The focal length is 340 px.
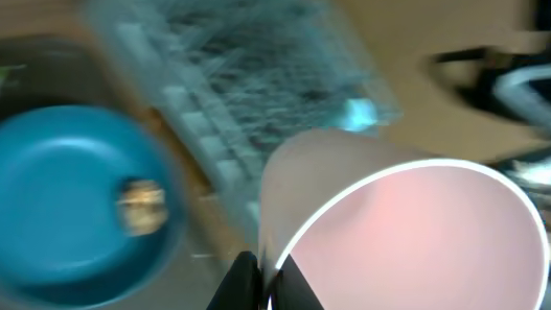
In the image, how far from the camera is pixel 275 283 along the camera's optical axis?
0.073 m

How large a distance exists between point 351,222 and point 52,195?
0.329 metres

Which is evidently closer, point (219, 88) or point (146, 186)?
point (146, 186)

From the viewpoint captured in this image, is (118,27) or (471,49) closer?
(471,49)

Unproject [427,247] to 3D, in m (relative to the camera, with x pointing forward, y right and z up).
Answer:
(0.132, 0.058, -0.035)

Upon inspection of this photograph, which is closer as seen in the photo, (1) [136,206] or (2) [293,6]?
(1) [136,206]

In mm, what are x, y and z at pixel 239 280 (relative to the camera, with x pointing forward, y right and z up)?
(74, -8, -27)

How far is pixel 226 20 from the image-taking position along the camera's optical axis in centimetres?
61.7

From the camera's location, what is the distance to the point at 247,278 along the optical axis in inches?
2.96

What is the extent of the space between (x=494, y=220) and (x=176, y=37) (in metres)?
0.513

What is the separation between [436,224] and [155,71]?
392 millimetres

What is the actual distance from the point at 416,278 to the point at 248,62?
553 millimetres

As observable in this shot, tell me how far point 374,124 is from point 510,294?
2.155 feet

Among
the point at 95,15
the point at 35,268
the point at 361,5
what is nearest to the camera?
the point at 35,268

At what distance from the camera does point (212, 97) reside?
54.0 cm

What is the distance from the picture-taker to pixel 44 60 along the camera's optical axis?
15.19 inches

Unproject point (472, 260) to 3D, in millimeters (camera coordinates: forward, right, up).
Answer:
(121, 68, -37)

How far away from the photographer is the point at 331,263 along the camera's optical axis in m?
0.146

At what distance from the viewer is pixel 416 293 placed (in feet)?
0.408

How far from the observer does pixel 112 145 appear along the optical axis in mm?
395

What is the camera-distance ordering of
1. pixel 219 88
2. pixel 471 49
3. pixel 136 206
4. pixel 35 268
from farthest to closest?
pixel 219 88 → pixel 136 206 → pixel 471 49 → pixel 35 268

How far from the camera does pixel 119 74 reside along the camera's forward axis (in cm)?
45.0

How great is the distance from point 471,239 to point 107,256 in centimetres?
36.0
